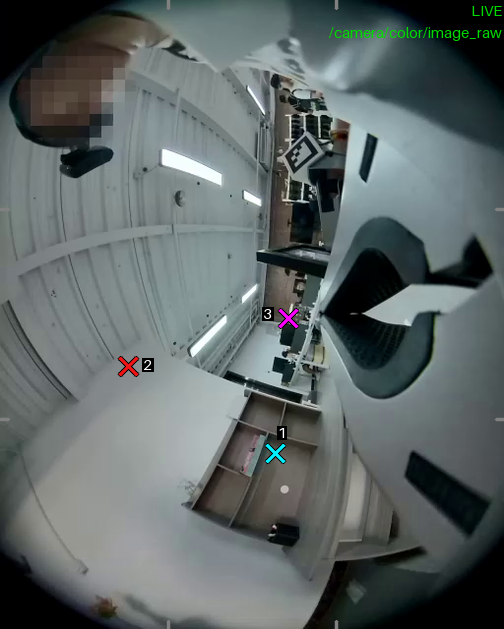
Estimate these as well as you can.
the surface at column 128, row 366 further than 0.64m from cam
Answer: yes
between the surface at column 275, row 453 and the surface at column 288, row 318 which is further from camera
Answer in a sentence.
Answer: It's the surface at column 288, row 318.
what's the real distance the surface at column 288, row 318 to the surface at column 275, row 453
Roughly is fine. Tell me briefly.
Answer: Looks like 4.8m.
